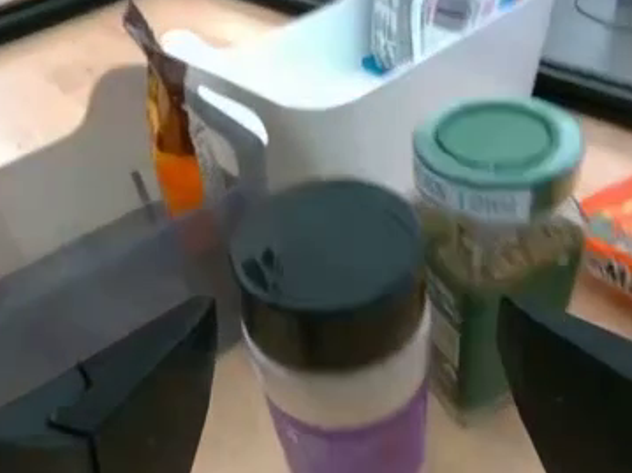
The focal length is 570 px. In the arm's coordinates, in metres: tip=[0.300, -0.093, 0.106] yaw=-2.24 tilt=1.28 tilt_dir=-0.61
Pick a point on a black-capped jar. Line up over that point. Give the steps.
Black-capped jar: at (333, 338)
Where the gripper would land: below the image
Error right in the image ≈ -0.006 m
Error up in the image ≈ 0.006 m
Image right, in the arm's axes = (cos(yaw), sin(yaw)) = (cos(-2.24), sin(-2.24)) = (-0.620, -0.784)
Image up, in the arm's axes = (-sin(yaw), cos(yaw)) = (0.784, -0.620)
Move = error right × image right + error up × image up = -0.006 × (-0.620, -0.784) + 0.006 × (0.784, -0.620) = (0.008, 0.001) m
Goal = tip + move = (0.300, -0.093) + (0.008, 0.001) = (0.308, -0.092) m
Length of the move = √(0.008² + 0.001²) = 0.008 m
Lined up to begin with (within 0.02 m)? 0.008 < 0.02, so yes
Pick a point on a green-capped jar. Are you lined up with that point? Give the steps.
Green-capped jar: at (493, 243)
Where the gripper would land: below the image
Error right in the image ≈ 0.038 m
Error up in the image ≈ 0.044 m
Image right, in the arm's axes = (cos(yaw), sin(yaw)) = (cos(-2.24), sin(-2.24)) = (-0.620, -0.784)
Image up, in the arm's axes = (-sin(yaw), cos(yaw)) = (0.784, -0.620)
Move = error right × image right + error up × image up = 0.038 × (-0.620, -0.784) + 0.044 × (0.784, -0.620) = (0.011, -0.057) m
Goal = tip + move = (0.300, -0.093) + (0.011, -0.057) = (0.311, -0.150) m
Length of the move = √(0.011² + (-0.057)²) = 0.058 m
Lined up (within 0.02 m)? 0.058 ≥ 0.02, so no
